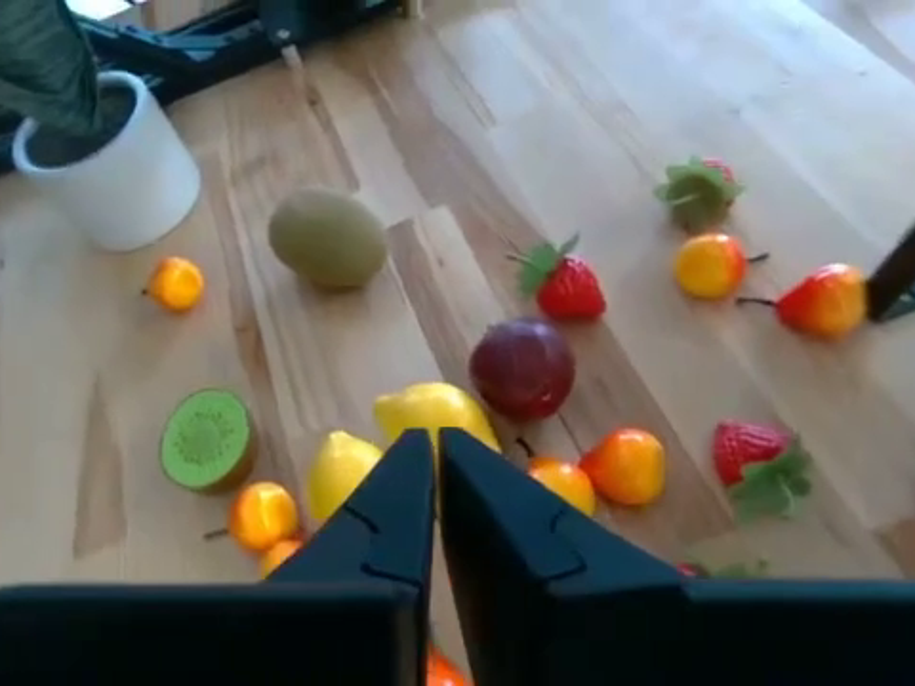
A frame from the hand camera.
Which side should I shove the strawberry at (759, 454) from, right or left, so it slides out of the frame across the more distant side edge? right
After spinning the image half a turn, is the strawberry at (759, 454) on the right-hand side? no
Which direction, left or right, would you tug the small orange fruit at (174, 284) to get it nearer the middle of the image? right
